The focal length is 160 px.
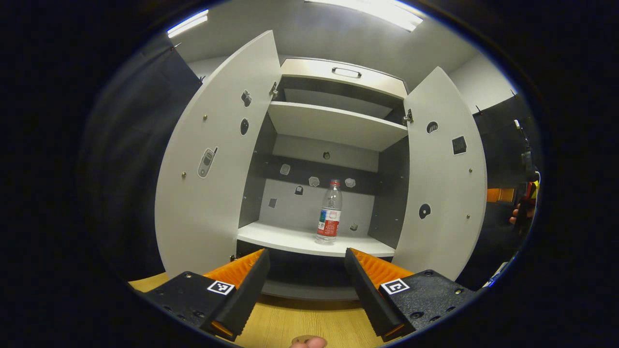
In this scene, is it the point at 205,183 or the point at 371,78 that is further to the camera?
the point at 371,78

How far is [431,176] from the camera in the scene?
29.3 cm

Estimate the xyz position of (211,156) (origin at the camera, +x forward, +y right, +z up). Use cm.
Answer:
(21.3, -15.7, 3.7)

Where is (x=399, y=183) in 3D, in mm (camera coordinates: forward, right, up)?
(454, 307, -29)

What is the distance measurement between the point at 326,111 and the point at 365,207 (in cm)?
47.4

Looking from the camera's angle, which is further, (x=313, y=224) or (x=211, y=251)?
(x=313, y=224)

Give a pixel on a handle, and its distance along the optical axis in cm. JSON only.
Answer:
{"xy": [346, 72], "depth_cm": 43.8}

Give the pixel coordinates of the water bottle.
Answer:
[329, 211]

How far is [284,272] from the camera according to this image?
48.9cm

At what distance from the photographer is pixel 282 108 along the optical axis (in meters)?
0.443

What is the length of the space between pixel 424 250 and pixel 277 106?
0.605 metres

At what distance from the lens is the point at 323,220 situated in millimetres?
439

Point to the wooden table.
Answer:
(300, 324)

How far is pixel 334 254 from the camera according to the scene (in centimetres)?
36.6

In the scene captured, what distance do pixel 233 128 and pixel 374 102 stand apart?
0.537 metres

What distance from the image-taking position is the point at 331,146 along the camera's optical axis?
67.9 cm

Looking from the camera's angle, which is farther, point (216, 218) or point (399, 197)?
point (399, 197)

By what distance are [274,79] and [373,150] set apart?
0.530 metres

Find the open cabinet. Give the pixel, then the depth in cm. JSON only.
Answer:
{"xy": [334, 126], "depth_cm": 51.6}

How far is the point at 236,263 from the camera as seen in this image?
0.101 metres

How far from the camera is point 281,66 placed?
436 millimetres
